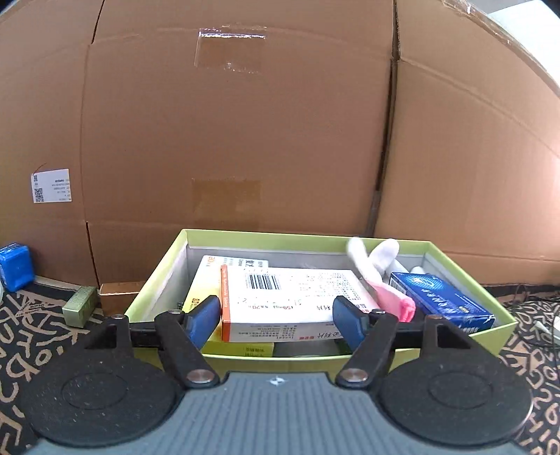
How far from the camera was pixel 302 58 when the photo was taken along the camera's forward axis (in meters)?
0.211

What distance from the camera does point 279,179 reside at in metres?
0.254

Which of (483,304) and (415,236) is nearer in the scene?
(483,304)

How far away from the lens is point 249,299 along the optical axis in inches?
6.02

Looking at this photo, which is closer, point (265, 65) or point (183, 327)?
point (183, 327)

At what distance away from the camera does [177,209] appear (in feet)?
0.830

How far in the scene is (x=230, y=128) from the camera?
23.1cm

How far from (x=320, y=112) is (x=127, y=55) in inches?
8.32

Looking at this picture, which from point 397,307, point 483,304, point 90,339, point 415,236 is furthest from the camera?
point 415,236

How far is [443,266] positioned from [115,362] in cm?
29.2

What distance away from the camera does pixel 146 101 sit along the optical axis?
0.209 m

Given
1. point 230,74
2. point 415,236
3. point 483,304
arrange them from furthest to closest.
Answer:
point 415,236 > point 230,74 > point 483,304

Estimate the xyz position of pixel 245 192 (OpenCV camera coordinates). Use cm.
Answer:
(-3.0, -4.4, 25.5)

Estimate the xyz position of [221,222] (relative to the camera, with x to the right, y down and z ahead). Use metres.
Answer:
(-0.056, -0.014, 0.263)

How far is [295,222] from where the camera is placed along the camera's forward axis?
10.73 inches

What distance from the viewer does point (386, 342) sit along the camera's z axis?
71mm

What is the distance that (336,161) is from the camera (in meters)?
0.254

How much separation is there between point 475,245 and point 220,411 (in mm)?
398

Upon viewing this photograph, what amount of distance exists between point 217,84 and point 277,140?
0.082 metres

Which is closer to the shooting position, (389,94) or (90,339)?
(90,339)

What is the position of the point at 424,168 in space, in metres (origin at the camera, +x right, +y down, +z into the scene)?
(0.168, -0.077, 0.255)

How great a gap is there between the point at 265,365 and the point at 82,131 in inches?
11.32

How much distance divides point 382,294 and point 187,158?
21.0 centimetres
